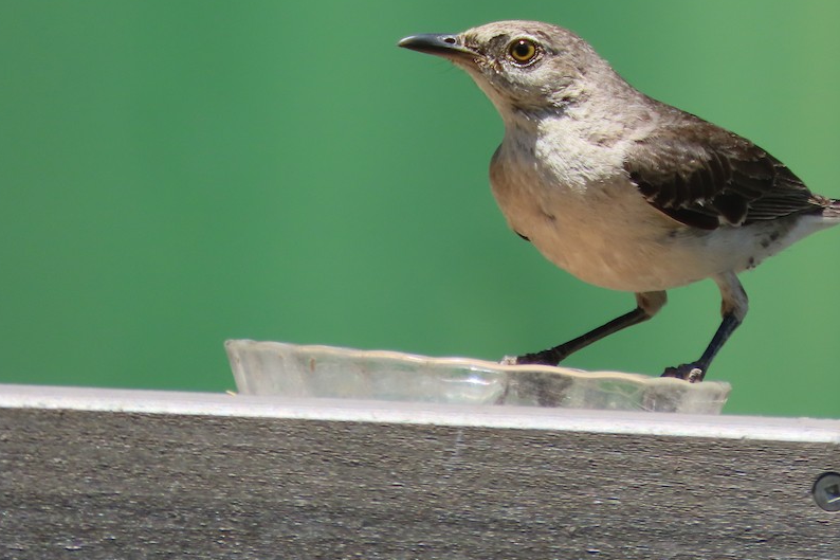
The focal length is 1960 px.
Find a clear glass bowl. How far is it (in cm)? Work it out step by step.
Pixel: (456, 381)
Endpoints: (232, 362), (723, 400)
Span in the image = √((723 − 232)² + (400 − 362)²) = 492 px
Physical span ≈ 10.9 cm
Depth = focal length × physical span ÷ span in the image = 1960 × 10.9 ÷ 492 = 43.4 cm
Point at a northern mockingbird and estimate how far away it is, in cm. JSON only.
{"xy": [639, 178], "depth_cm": 55.5}
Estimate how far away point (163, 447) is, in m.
0.376
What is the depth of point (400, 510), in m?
0.375
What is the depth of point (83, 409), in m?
0.377
